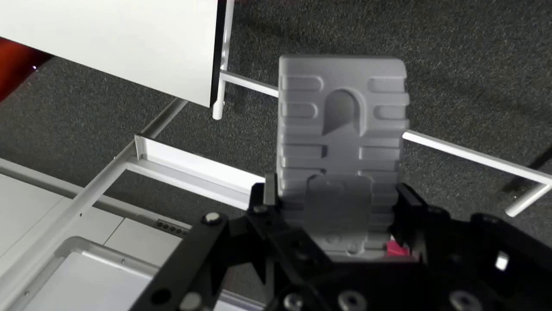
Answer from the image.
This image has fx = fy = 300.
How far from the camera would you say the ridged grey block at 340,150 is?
5.3 in

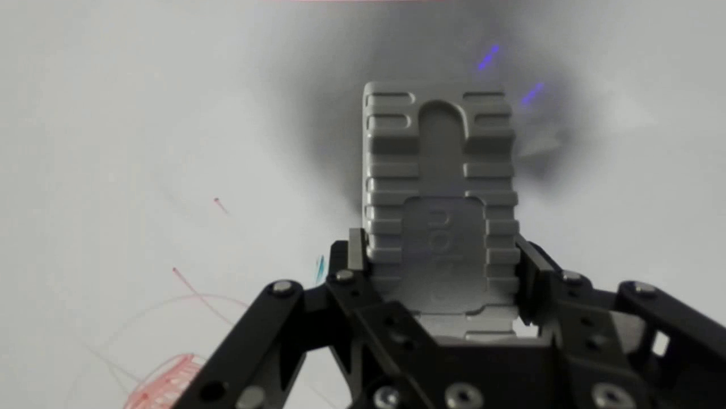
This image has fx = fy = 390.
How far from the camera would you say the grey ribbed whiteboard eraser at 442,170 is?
5.5 in

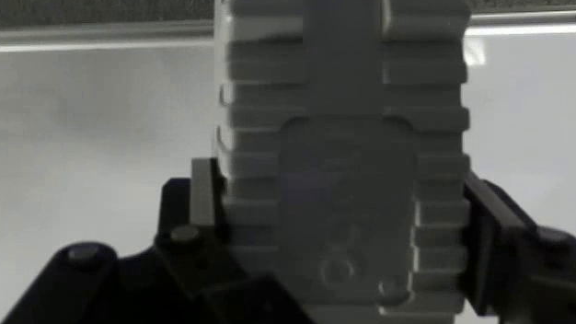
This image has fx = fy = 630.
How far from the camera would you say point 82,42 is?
20.8 in

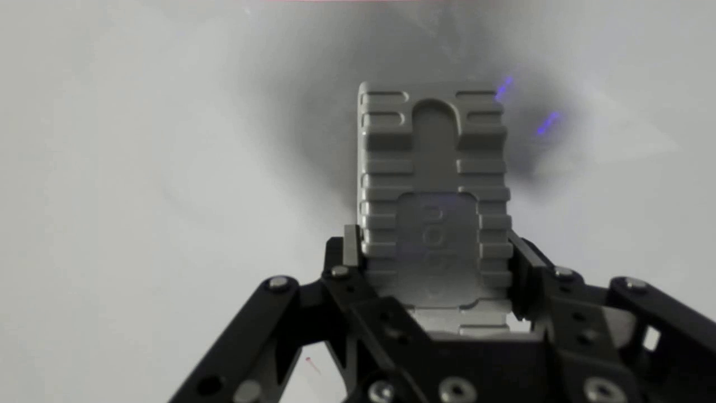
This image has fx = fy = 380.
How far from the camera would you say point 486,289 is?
5.4 in

